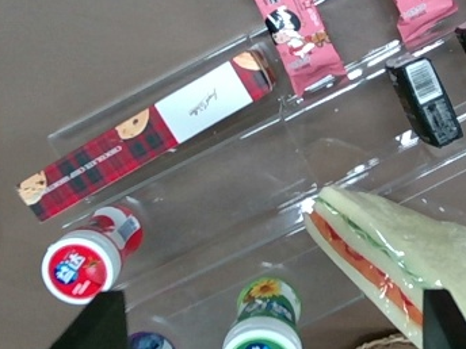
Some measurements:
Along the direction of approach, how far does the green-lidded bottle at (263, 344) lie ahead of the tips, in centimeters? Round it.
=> 17 centimeters more.
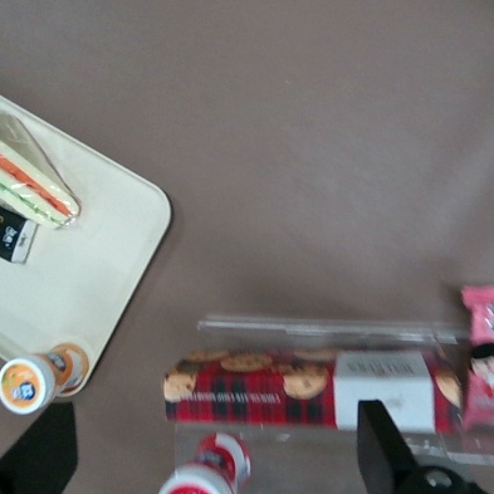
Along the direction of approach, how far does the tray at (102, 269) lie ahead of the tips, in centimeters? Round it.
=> 39 centimeters more.
